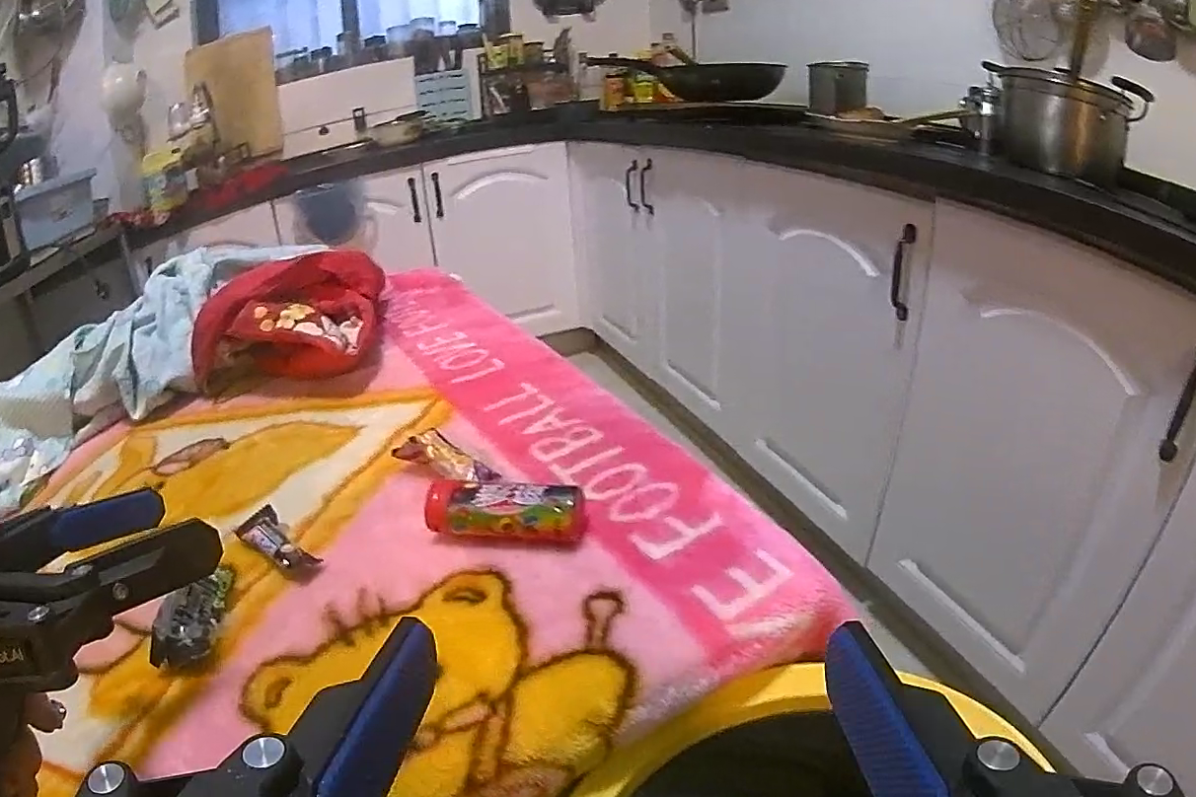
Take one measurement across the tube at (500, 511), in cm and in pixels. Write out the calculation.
True size ~ 9.5 cm
Edges: (425, 506), (587, 517)
Apparent size = sqrt((587 - 425)**2 + (517 - 506)**2) = 162 px
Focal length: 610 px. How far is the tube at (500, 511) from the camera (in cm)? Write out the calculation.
Distance = focal length * true size / apparent size = 610 * 9.5 / 162 = 35.8 cm
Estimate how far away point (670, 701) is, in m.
0.27
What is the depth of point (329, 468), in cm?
41.7
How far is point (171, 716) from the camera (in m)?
0.23
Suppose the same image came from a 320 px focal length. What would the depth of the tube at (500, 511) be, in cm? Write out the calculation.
Distance = focal length * true size / apparent size = 320 * 9.5 / 162 = 18.8 cm
